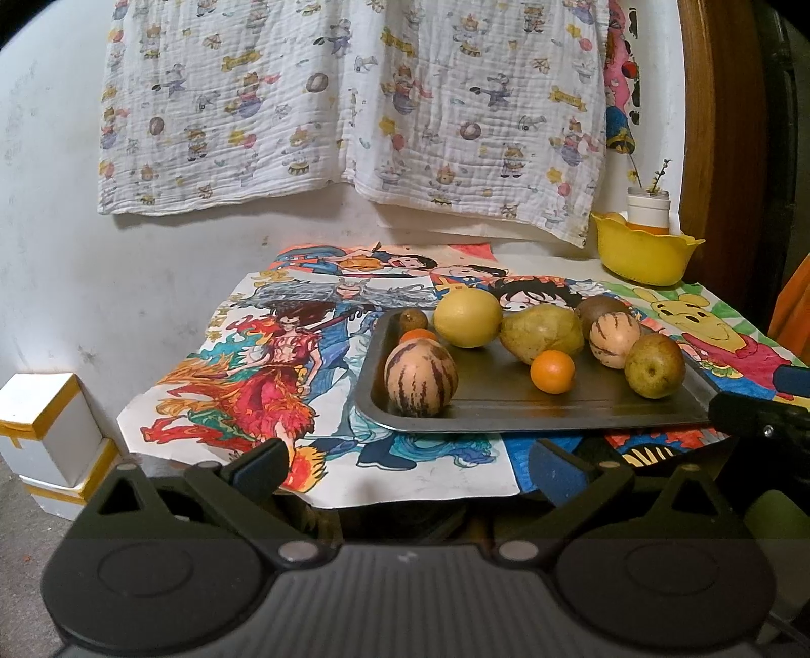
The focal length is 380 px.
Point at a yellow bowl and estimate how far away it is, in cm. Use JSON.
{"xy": [648, 259], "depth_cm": 50.5}
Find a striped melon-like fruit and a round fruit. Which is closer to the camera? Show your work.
Striped melon-like fruit: at (420, 371), depth ≈ 23.1 cm
Round fruit: at (468, 316), depth ≈ 31.8 cm
Compare the depths: 23.1 < 31.8
Closer to the camera: striped melon-like fruit
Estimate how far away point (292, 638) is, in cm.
3.5
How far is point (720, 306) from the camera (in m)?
0.47
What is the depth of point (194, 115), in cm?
47.5
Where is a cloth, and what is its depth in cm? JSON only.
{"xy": [448, 106], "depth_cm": 51.6}
